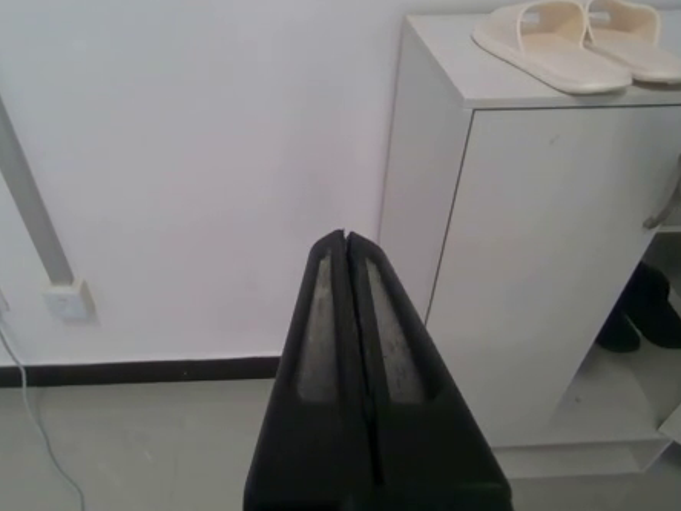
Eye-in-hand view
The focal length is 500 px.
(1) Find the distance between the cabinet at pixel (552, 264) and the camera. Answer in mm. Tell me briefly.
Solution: The camera is 552 mm from the cabinet at pixel (552, 264).
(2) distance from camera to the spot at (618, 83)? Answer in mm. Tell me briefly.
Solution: About 417 mm from the camera.
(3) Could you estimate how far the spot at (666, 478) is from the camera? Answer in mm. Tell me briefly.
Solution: Roughly 949 mm from the viewpoint.
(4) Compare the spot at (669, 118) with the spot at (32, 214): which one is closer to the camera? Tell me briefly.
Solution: The spot at (669, 118) is nearer the lens.
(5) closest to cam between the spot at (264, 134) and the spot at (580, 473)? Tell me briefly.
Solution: It's the spot at (264, 134).
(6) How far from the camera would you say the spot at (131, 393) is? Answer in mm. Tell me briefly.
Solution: Estimated at 936 mm.
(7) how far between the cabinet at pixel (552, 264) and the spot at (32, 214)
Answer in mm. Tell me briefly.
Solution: ~698 mm
